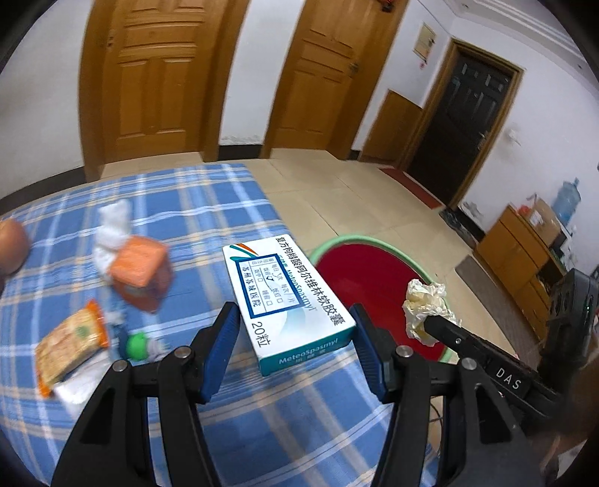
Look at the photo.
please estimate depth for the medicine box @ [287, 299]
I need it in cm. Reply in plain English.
The distance between the lens and the medicine box @ [287, 299] is 11.4 cm.

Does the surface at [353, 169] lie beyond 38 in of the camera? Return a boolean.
true

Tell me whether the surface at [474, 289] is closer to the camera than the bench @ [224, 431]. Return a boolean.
false

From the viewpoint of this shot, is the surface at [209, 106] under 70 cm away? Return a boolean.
false

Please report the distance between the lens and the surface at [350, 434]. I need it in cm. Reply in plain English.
Looking through the camera, the surface at [350, 434] is about 14.2 cm away.

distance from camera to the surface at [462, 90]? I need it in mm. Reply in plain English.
The distance between the lens and the surface at [462, 90] is 1658 mm.

